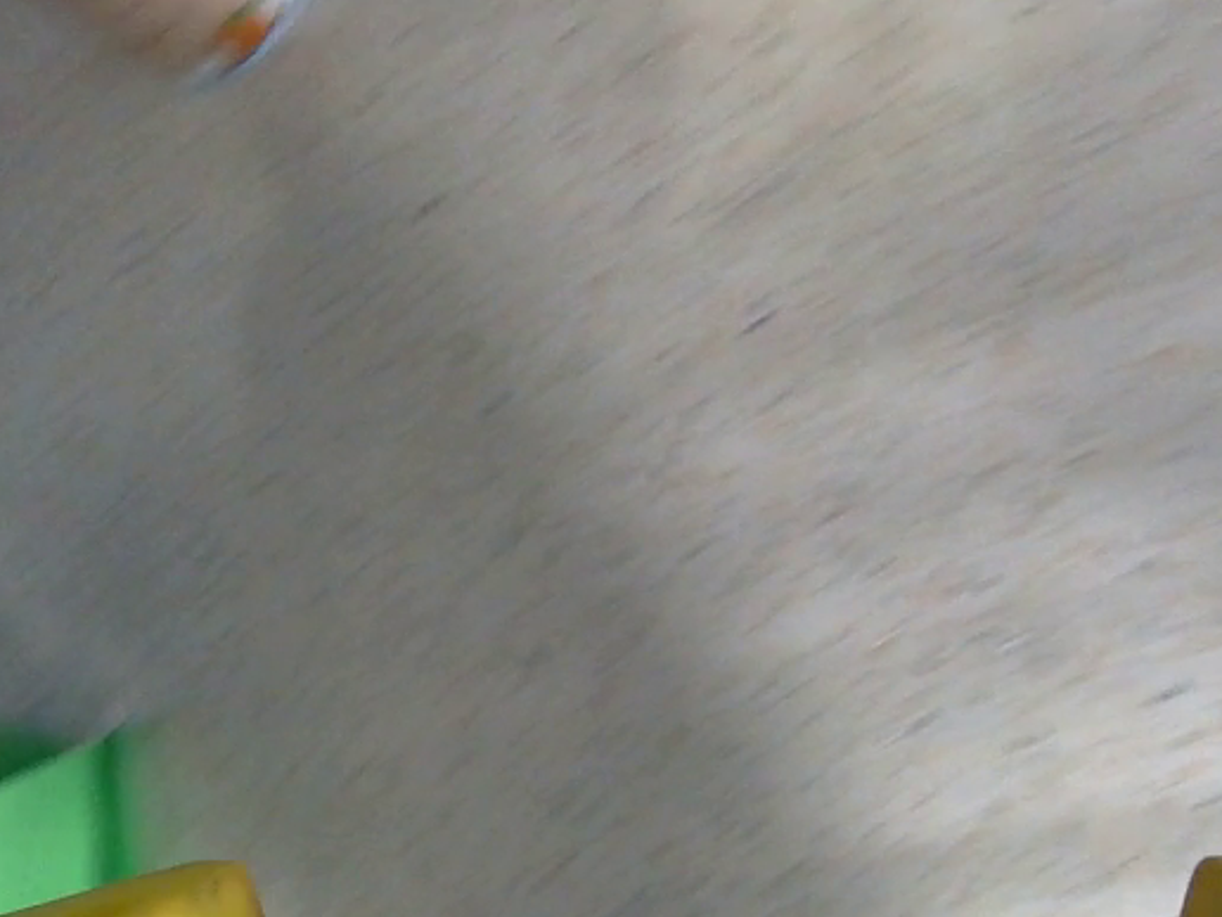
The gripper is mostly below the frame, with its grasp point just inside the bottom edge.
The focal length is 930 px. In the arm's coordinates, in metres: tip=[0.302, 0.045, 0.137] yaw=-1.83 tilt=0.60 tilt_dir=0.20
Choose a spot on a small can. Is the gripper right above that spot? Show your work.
Small can: pixel (204, 34)
Spot straight below the gripper: (878, 754)
Gap right in the image ≈ -0.180 m
Gap up in the image ≈ 0.200 m
Image right, in the arm's axes = (cos(yaw), sin(yaw)) = (cos(-1.83), sin(-1.83)) = (-0.256, -0.967)
Image up, in the arm's axes = (-sin(yaw), cos(yaw)) = (0.967, -0.256)
Move = gap right × image right + gap up × image up = -0.180 × (-0.256, -0.967) + 0.200 × (0.967, -0.256) = (0.239, 0.123) m
Goal = tip + move = (0.302, 0.045) + (0.239, 0.123) = (0.541, 0.168) m
Distance to move = √(0.239² + 0.123²) = 0.269 m
Lined up (within 0.02 m)? 0.269 ≥ 0.02, so no
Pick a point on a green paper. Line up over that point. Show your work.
Green paper: pixel (34, 811)
Spot straight below the gripper: (878, 754)
Gap right in the image ≈ -0.244 m
Gap up in the image ≈ -0.020 m
Image right, in the arm's axes = (cos(yaw), sin(yaw)) = (cos(-1.83), sin(-1.83)) = (-0.256, -0.967)
Image up, in the arm's axes = (-sin(yaw), cos(yaw)) = (0.967, -0.256)
Move = gap right × image right + gap up × image up = -0.244 × (-0.256, -0.967) + (-0.020) × (0.967, -0.256) = (0.043, 0.241) m
Goal = tip + move = (0.302, 0.045) + (0.043, 0.241) = (0.345, 0.286) m
Distance to move = √(0.043² + 0.241²) = 0.245 m
Already lined up (within 0.02 m)? 0.245 ≥ 0.02, so no
